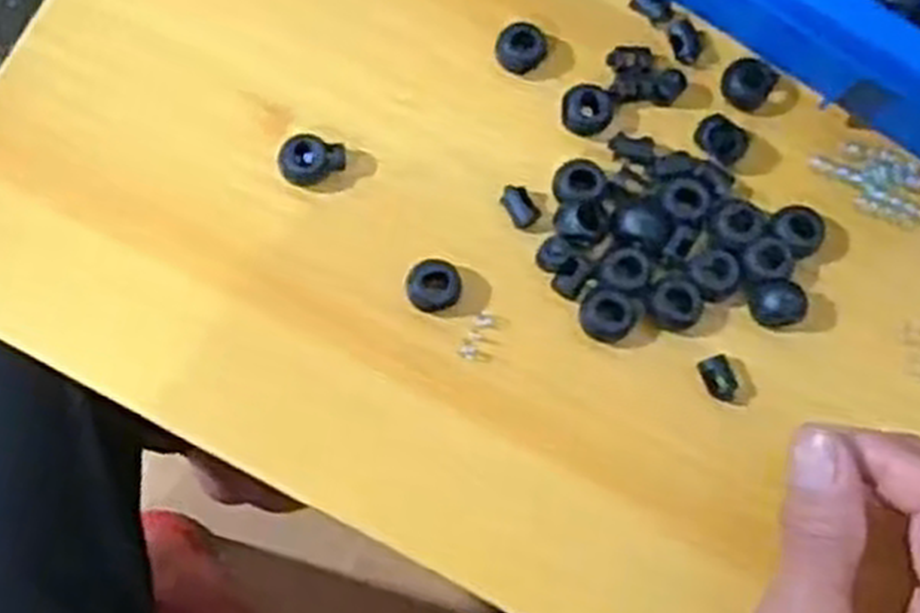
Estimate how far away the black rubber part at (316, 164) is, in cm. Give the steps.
Edges: (276, 160), (347, 159)
Real size ≈ 2.3 cm
Apparent size = √((347 - 276)² + (160 - 159)²) = 71 px
Focal length ≈ 1120 px
Distance from the camera = focal length · real size / apparent size = 1120 · 2.3 / 71 = 36.3 cm
